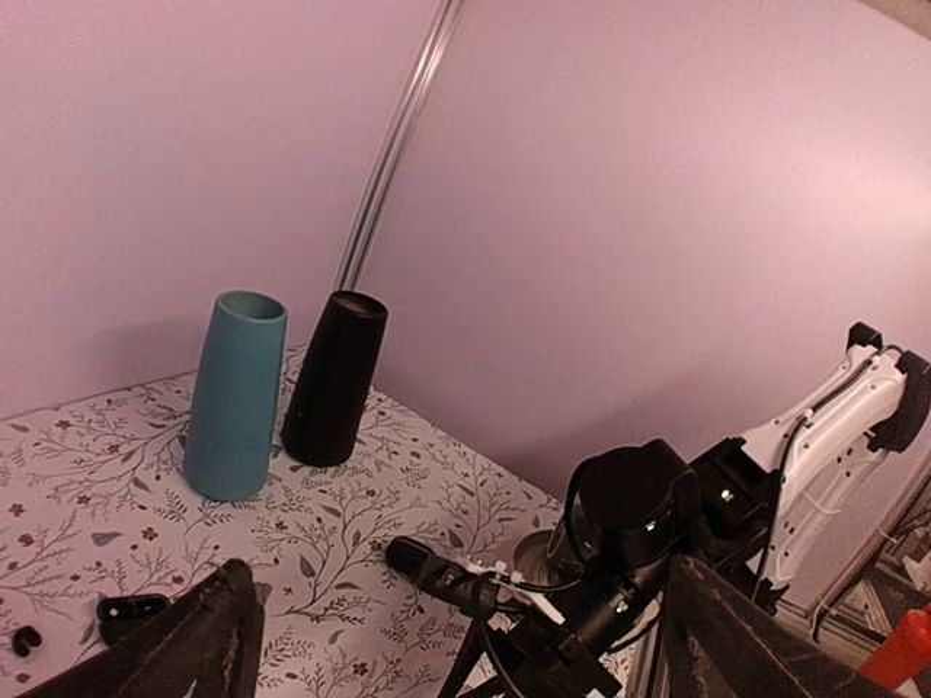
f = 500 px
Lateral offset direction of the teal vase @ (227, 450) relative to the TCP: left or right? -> left
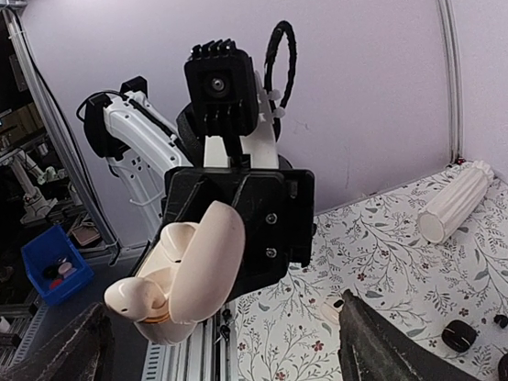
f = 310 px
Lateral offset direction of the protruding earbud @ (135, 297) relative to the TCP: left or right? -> left
